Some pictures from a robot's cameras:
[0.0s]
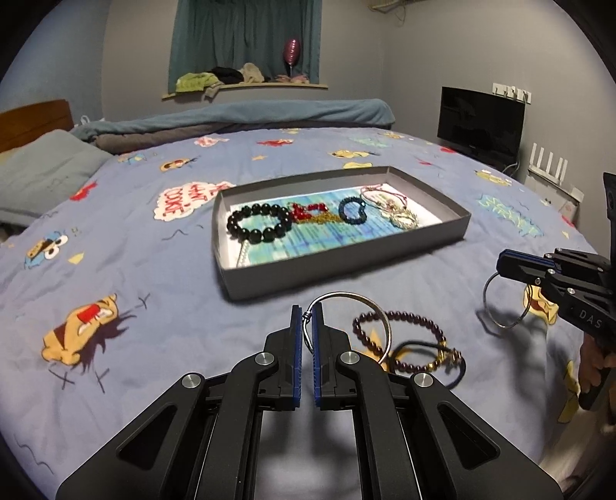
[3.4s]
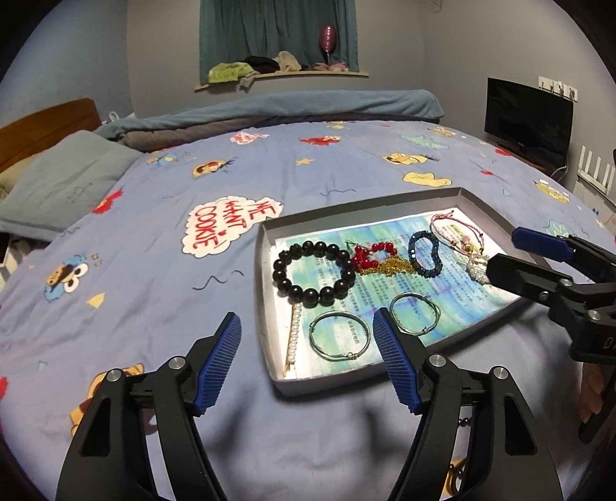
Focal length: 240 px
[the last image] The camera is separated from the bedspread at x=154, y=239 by 31 cm.
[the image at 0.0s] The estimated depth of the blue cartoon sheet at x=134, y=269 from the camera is 22 cm.
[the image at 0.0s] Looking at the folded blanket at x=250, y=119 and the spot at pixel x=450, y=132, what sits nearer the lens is the folded blanket at x=250, y=119.
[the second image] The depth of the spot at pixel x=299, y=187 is 41 cm.
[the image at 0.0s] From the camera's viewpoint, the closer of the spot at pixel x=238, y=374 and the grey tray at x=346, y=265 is the spot at pixel x=238, y=374.
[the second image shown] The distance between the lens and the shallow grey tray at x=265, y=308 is 19 cm.
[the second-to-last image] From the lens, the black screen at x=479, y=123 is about 111 cm away.
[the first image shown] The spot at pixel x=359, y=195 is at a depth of 36 cm.
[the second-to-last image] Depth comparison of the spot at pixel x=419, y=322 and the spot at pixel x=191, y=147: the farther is the spot at pixel x=191, y=147.
